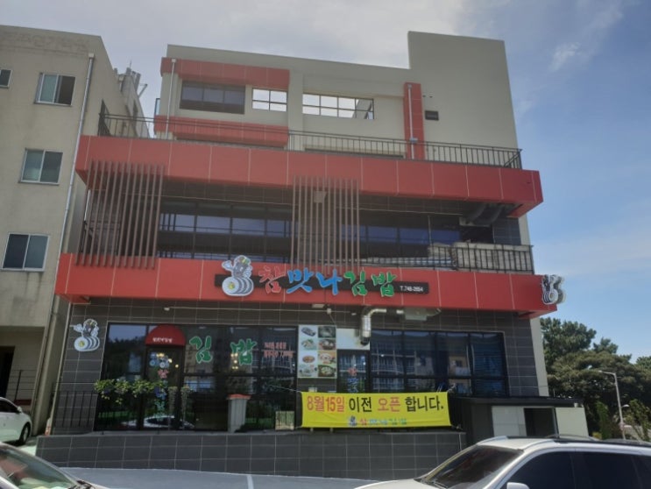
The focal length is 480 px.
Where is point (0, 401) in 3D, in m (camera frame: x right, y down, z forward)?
(-8.68, 4.20, 12.73)

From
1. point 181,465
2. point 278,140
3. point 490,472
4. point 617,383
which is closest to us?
point 490,472

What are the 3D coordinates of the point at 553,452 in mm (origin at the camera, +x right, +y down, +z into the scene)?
(2449, 2237, 5125)

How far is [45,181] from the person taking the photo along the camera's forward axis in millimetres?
16531

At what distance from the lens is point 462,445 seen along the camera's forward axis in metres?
12.1

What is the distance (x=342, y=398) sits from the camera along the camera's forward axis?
12375mm

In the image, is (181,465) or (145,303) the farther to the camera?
(145,303)

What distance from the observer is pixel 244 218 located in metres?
15.7

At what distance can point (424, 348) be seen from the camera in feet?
49.6

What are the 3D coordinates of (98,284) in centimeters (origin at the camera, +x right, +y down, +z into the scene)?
(-617, 108, 1296)

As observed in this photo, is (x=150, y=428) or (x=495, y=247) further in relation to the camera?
(x=495, y=247)

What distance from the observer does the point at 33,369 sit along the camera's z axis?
16.8 meters

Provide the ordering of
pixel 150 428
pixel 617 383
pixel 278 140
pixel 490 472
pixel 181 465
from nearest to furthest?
pixel 490 472 → pixel 181 465 → pixel 150 428 → pixel 278 140 → pixel 617 383

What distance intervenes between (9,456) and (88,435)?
251 inches

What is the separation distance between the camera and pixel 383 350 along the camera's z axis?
1488cm

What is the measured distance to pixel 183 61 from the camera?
2027 centimetres

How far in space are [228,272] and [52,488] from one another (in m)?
8.39

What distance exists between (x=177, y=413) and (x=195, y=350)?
1.79m

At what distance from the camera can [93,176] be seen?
46.0 feet

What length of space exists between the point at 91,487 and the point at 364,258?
11195 millimetres

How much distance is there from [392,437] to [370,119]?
13983mm

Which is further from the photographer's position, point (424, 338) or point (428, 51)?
point (428, 51)

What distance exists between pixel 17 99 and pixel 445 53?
18108 mm
